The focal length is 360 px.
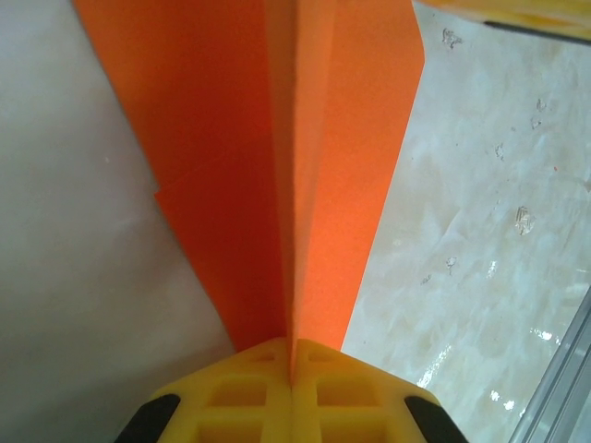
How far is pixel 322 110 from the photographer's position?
0.327 feet

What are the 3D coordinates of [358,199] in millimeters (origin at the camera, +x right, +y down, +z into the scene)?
(21, -7, 108)

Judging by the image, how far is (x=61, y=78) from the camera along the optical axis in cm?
6.1

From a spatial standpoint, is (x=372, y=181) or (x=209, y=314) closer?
(x=209, y=314)

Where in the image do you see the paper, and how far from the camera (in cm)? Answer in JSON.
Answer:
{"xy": [342, 157], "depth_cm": 10.4}

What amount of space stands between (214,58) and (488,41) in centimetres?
12.0

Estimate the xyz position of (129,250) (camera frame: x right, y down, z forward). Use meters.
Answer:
(-0.031, 0.005, 0.071)

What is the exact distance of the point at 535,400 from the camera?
206 mm

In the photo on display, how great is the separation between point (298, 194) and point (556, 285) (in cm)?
19.4

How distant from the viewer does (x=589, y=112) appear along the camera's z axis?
0.706ft

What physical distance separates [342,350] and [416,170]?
6.4 centimetres

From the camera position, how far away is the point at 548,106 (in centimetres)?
18.0

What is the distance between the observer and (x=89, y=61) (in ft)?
0.21

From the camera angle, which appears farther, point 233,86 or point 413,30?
point 413,30

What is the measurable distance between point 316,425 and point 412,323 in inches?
3.27

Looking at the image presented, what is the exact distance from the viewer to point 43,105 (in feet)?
0.20

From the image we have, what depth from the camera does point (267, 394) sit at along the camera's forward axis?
65 millimetres
